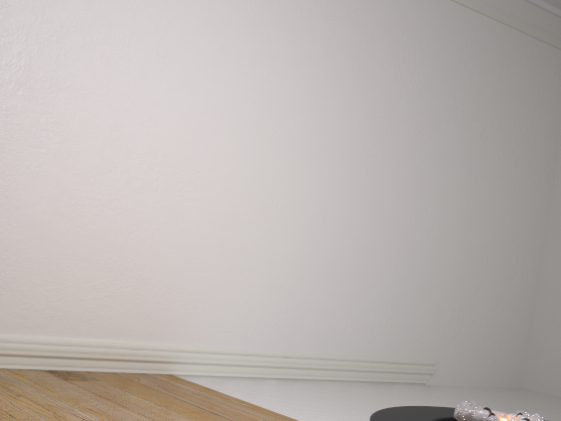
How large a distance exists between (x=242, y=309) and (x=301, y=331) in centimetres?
54

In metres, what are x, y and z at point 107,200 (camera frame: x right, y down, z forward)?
(-0.99, -0.06, 4.98)

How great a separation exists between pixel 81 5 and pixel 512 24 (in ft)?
12.6

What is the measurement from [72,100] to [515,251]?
166 inches

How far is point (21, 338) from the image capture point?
4667 mm

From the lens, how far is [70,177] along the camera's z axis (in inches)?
190

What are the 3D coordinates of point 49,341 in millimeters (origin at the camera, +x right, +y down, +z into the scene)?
(-1279, 721, 4771)

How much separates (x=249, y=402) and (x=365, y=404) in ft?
2.97

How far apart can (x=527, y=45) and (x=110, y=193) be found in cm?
406

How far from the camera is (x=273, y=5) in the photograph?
224 inches

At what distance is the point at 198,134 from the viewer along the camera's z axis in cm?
537

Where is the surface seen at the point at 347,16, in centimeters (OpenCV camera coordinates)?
(45, -132, 611)

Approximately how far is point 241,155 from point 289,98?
540mm

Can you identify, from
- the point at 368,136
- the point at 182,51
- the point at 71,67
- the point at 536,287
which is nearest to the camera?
the point at 71,67

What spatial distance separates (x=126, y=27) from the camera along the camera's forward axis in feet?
16.5

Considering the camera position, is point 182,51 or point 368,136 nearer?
point 182,51

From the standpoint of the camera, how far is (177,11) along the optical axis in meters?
5.23

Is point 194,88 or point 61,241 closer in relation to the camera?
point 61,241

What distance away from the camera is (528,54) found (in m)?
7.45

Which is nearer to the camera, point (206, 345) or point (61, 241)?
point (61, 241)

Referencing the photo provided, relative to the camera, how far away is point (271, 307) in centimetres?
581

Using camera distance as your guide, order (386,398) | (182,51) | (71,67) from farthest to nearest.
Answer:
1. (386,398)
2. (182,51)
3. (71,67)

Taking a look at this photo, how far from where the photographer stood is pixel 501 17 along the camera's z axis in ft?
23.5
